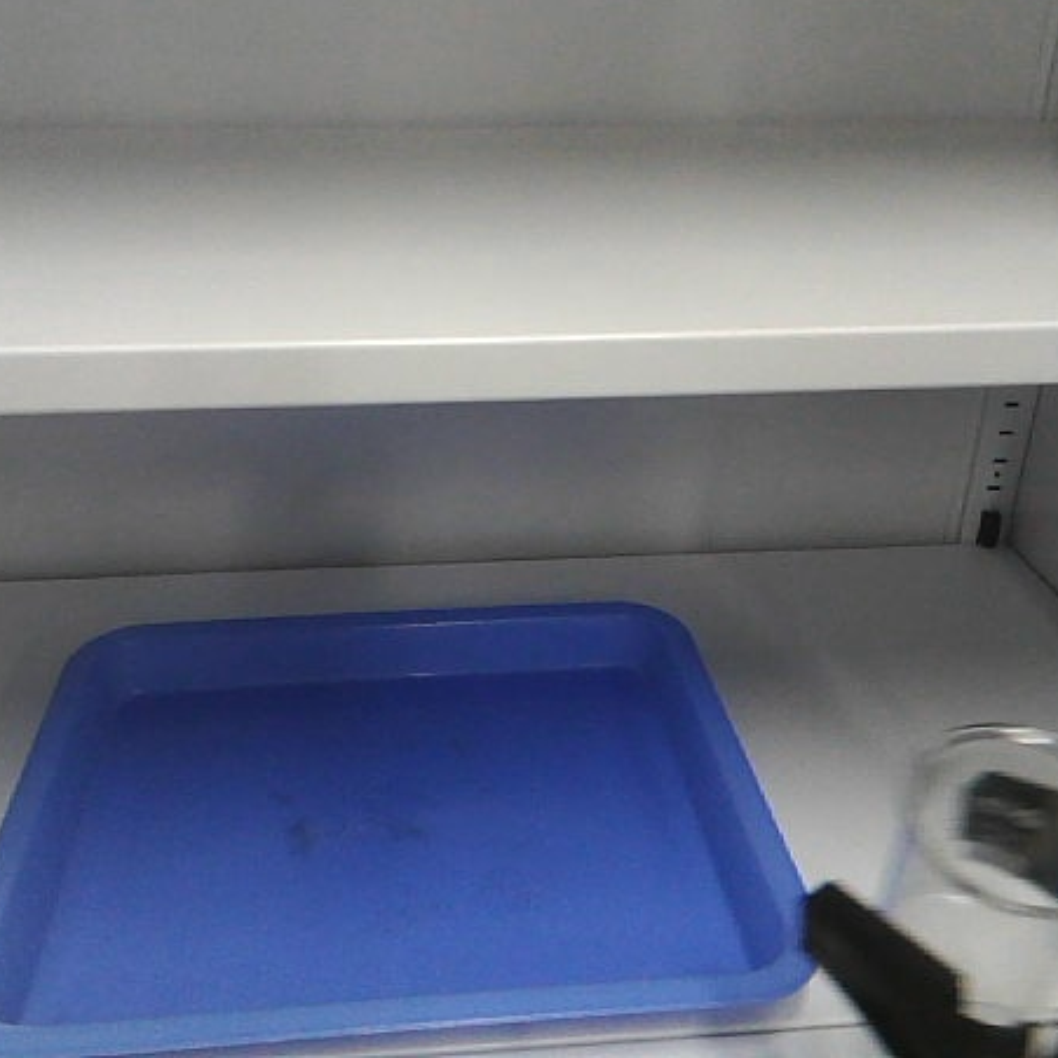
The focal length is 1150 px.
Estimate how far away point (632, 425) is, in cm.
73.9
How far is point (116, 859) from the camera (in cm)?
51.9
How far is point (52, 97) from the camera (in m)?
0.63
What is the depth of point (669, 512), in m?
0.77
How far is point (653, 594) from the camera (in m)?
0.72
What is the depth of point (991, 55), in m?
0.66
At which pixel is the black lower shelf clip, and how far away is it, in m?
(991, 519), 0.779 m
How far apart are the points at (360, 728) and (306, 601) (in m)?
0.14
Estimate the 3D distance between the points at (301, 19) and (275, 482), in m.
0.28
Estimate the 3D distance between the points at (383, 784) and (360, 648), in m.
0.09
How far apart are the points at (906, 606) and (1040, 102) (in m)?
0.31
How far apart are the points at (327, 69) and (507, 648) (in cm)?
33.5
